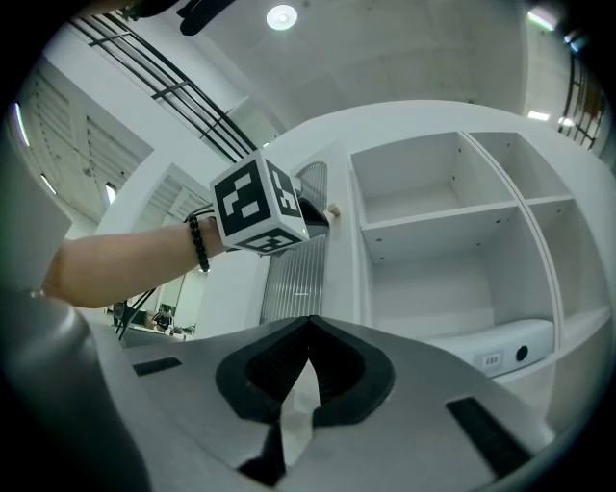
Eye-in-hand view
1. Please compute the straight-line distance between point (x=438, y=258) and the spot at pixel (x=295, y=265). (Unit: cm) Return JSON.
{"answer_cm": 46.2}
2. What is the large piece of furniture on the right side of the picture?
It is a white shelving unit with open compartments.
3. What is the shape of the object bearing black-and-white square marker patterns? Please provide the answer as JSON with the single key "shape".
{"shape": "cube"}
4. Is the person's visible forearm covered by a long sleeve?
No, it is bare.
